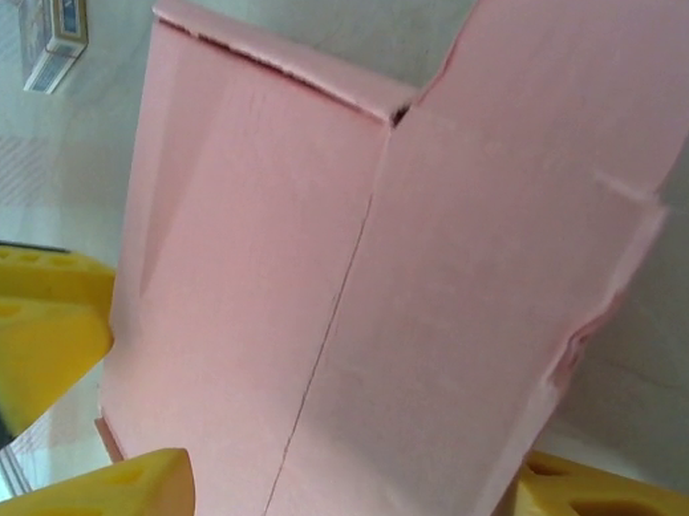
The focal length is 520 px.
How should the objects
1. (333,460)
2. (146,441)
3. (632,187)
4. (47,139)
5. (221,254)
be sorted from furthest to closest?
(47,139)
(146,441)
(221,254)
(333,460)
(632,187)

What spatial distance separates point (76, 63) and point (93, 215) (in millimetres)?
102

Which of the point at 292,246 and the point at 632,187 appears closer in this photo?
the point at 632,187

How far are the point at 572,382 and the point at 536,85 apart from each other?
6.2 centimetres

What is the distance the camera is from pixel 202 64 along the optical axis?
12.8 centimetres

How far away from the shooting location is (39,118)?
0.407 m

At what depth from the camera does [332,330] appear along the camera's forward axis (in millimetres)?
98

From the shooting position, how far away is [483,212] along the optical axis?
0.242 ft

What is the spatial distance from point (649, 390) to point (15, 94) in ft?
1.768

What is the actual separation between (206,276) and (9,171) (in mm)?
475

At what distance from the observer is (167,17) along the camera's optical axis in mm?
137

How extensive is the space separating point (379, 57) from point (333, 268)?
7.1 centimetres

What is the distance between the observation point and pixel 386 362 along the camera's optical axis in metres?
0.088

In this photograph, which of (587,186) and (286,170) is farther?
(286,170)

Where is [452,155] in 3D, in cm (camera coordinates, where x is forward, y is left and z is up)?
(7.8, -1.6, 1.5)

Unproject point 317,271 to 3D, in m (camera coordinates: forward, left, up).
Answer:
(0.101, 0.005, -0.003)

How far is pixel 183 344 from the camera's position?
0.467 feet

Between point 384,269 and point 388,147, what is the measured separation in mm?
20

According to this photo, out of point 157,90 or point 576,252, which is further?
point 157,90

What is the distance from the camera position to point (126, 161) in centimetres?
27.3

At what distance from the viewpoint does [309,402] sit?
10.4cm

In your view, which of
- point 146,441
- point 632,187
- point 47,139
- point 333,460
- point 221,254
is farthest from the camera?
point 47,139

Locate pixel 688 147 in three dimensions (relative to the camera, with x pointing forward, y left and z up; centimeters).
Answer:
(9.0, -5.8, 1.8)
